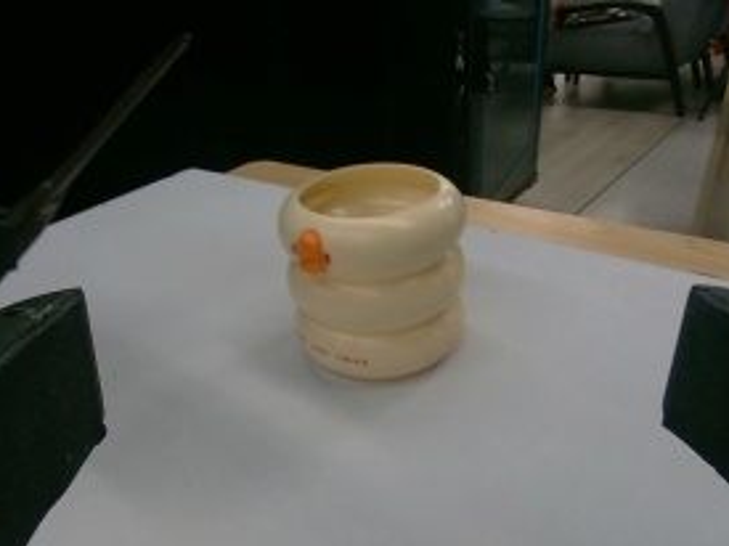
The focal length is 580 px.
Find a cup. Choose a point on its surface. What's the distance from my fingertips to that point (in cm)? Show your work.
Where the fingertips would meet: pixel (387, 351), depth ≈ 11.2 cm
Cup: pixel (375, 269), depth ≈ 28.8 cm
Forward = object depth - fingertip depth = 28.8 - 11.2 = 17.6 cm
Right of the fingertips ≈ 0.8 cm
Down from the fingertips ≈ -3.1 cm
Distance = sqrt(forward^2 + right^2 + down^2) = sqrt(17.6^2 + 0.8^2 + (-3.1)^2) = 17.9 cm
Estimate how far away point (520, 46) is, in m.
1.730
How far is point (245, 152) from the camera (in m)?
1.575
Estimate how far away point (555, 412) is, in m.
0.297
